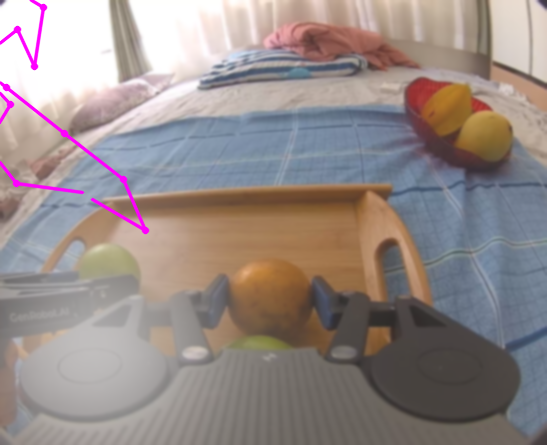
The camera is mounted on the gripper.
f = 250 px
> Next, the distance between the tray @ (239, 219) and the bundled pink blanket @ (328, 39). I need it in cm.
89.9
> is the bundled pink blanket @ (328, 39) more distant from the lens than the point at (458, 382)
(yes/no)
yes
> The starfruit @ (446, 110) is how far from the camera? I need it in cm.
30.3
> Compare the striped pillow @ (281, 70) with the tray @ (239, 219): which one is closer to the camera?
tray
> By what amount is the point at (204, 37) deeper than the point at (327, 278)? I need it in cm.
103.5
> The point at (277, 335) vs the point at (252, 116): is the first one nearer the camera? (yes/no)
yes
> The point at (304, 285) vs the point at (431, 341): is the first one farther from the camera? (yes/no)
yes
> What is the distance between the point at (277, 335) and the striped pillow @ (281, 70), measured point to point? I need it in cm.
96.7
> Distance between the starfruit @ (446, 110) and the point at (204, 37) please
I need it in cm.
146.9
